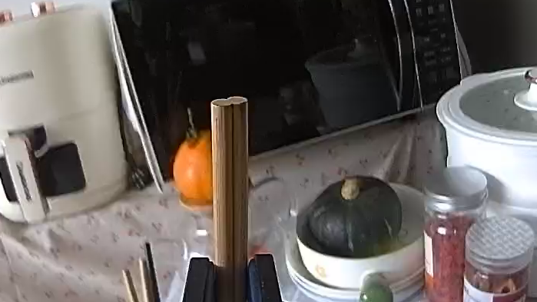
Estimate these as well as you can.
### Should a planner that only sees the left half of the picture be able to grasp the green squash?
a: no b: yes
a

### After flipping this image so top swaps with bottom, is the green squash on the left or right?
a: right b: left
a

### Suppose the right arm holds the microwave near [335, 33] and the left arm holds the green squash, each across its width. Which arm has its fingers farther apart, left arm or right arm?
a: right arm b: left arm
a

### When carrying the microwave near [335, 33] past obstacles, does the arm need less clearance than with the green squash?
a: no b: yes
a

